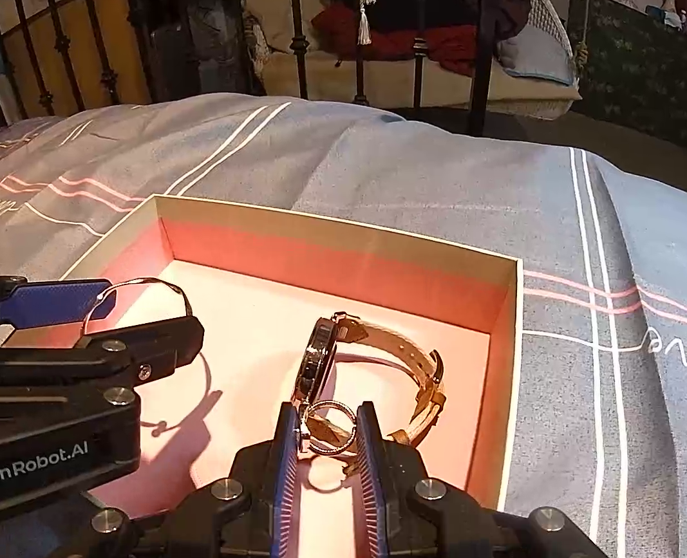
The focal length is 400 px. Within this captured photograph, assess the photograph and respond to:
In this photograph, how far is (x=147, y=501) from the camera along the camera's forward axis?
12.9 centimetres

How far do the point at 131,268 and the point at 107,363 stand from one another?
134 mm

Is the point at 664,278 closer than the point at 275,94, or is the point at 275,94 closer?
the point at 664,278

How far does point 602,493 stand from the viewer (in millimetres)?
119

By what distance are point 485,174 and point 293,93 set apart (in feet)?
3.28

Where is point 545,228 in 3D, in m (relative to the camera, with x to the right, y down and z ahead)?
(0.140, -0.037, 0.249)

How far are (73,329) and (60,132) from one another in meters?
0.46

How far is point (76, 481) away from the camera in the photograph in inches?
2.30

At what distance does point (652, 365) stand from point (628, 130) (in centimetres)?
233.5

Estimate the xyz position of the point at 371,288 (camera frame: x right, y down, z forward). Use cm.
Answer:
(1.4, 0.4, 19.8)

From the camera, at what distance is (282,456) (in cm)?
8.9

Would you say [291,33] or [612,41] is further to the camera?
[612,41]

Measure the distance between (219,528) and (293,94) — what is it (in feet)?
4.05

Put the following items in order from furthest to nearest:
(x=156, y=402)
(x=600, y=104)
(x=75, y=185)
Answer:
(x=600, y=104) → (x=75, y=185) → (x=156, y=402)

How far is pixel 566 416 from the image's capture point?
0.495ft

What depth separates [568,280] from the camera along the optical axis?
21.4 cm

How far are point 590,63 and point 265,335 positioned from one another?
228.4 centimetres

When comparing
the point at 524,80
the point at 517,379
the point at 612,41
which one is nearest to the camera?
the point at 517,379

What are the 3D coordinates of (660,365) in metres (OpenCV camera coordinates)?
(0.164, 0.040, 0.152)

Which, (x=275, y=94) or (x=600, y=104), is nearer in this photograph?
(x=275, y=94)

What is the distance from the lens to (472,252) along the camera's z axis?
0.17 meters

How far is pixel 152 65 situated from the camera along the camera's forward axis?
71.2cm

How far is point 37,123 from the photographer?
0.55 metres
